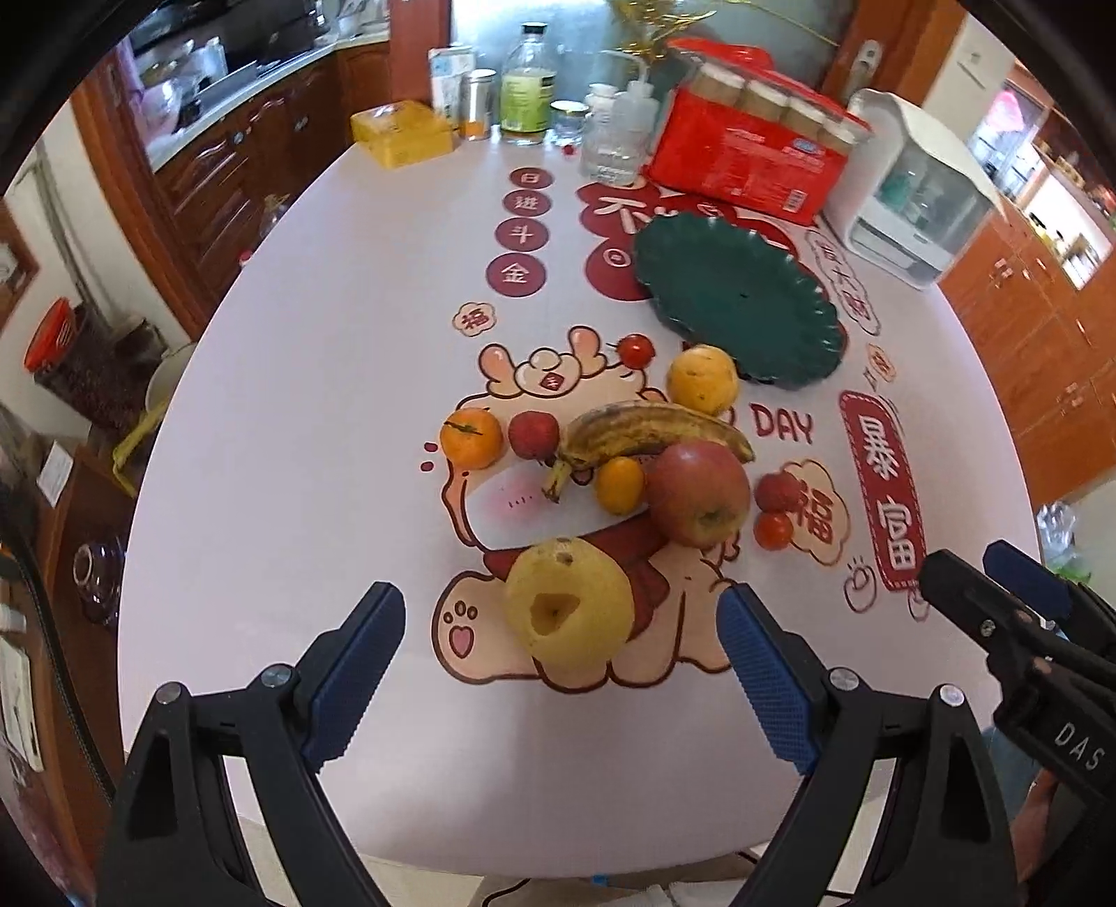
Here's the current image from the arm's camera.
| the tangerine physical width (centimetres) | 4.1 |
| the yellow fruit camera distance (centimetres) | 28.2 |
| the spotted banana or the green scalloped plate in front | spotted banana |
| the dented yellow pear or the tangerine farther away | tangerine |
| the kumquat physical width (centimetres) | 3.3 |
